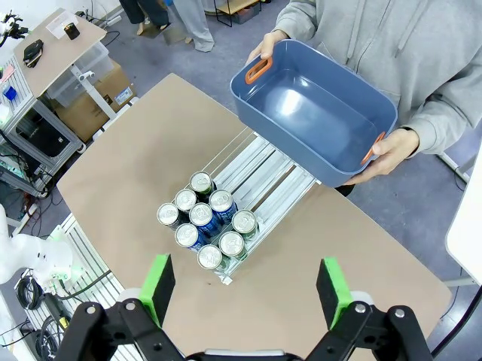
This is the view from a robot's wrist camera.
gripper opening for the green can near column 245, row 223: 6.7 centimetres.
